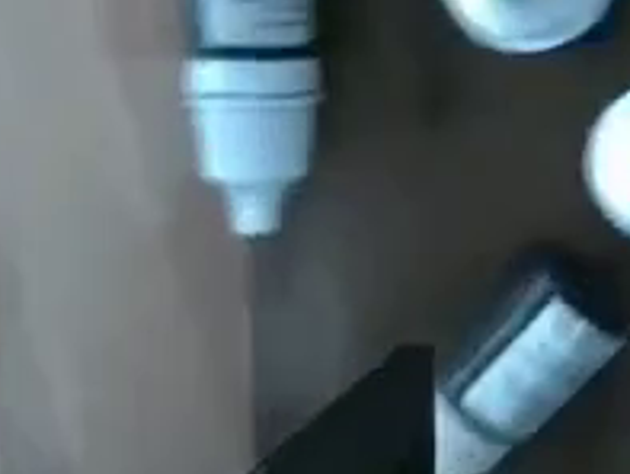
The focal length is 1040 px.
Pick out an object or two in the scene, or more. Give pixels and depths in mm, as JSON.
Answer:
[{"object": "food coloring bottle", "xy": [516, 353], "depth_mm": 138}]

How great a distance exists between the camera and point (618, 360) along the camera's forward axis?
0.151 metres

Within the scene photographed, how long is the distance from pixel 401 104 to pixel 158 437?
73 millimetres

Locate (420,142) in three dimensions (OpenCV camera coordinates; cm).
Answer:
(1.6, -1.4, 15.6)

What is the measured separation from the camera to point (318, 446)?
0.081 metres

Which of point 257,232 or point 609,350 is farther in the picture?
point 257,232

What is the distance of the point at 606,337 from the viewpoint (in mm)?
136

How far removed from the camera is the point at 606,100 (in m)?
0.145

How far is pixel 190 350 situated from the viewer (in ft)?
0.585

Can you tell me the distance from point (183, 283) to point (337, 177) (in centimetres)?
3.3

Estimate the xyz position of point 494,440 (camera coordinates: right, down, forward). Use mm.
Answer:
(25, 28, 143)

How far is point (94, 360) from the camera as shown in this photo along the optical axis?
0.610ft

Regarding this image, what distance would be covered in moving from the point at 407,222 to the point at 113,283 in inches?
2.10

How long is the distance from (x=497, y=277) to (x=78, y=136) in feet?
0.241

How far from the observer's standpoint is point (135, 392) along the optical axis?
0.604ft

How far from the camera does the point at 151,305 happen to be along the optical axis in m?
0.180
